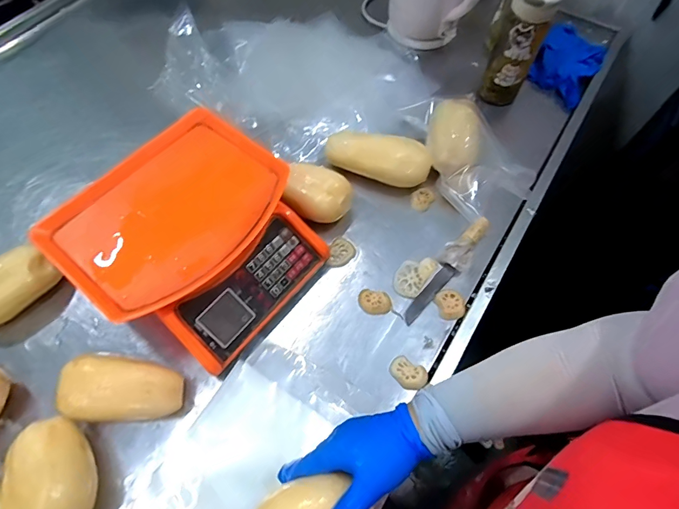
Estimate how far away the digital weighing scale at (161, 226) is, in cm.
56.4
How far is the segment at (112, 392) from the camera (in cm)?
49.9
